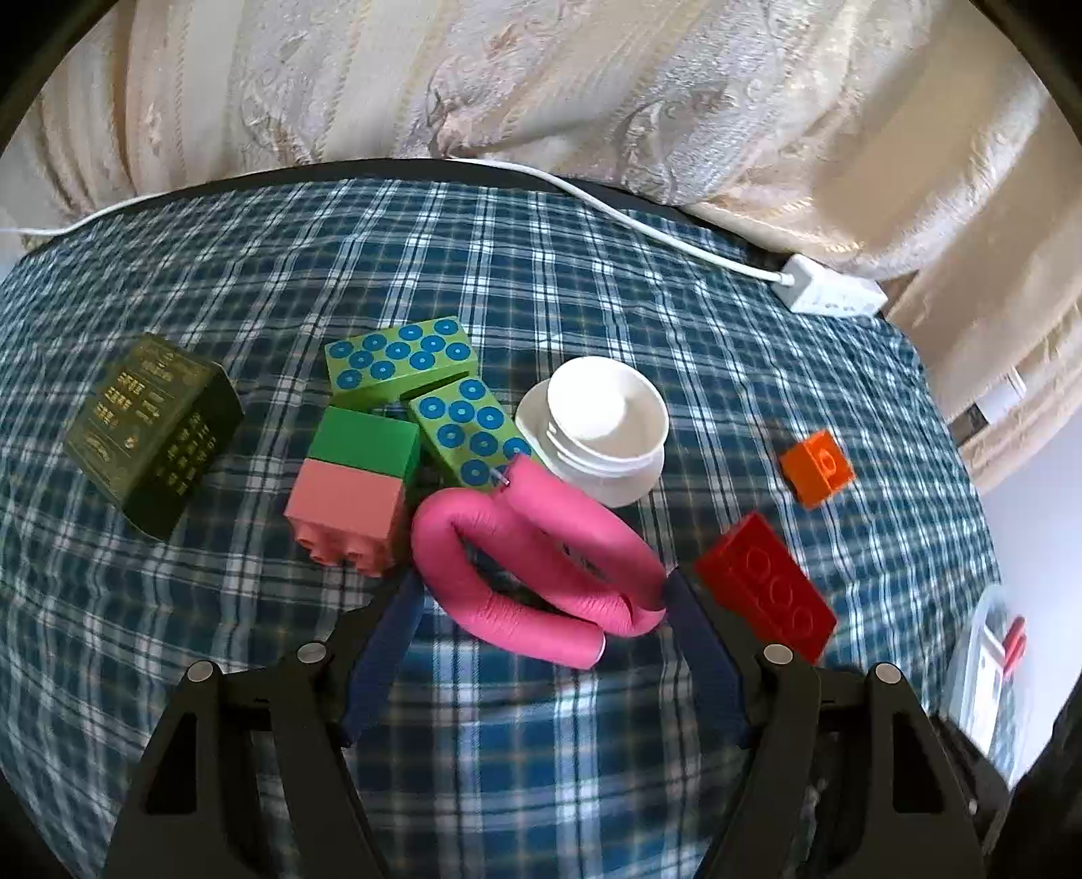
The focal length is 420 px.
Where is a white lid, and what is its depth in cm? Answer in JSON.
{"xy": [602, 433], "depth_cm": 15.0}
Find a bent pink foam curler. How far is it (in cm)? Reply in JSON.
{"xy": [535, 575], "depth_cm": 11.3}
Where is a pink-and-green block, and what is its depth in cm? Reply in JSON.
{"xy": [356, 487], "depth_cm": 10.9}
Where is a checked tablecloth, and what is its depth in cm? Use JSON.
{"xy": [609, 284], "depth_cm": 23.6}
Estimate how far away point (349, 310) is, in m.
0.179
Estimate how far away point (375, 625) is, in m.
0.082
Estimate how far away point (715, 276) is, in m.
0.277
